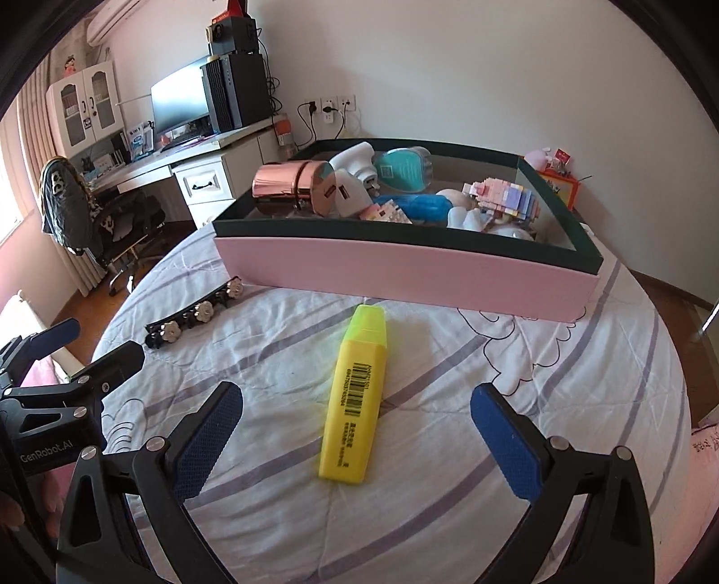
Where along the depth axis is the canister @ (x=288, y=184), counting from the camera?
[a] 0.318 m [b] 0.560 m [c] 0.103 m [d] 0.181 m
[d] 0.181 m
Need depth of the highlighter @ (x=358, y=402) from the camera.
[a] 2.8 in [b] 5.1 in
[b] 5.1 in
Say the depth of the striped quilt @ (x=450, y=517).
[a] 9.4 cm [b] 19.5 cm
[a] 9.4 cm
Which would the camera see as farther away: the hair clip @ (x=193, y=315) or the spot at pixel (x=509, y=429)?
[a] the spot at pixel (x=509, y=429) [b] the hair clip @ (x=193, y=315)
[b] the hair clip @ (x=193, y=315)
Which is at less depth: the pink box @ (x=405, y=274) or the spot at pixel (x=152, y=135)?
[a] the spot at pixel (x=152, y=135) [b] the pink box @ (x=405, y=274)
[b] the pink box @ (x=405, y=274)
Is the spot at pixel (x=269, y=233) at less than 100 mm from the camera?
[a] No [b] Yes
[a] No
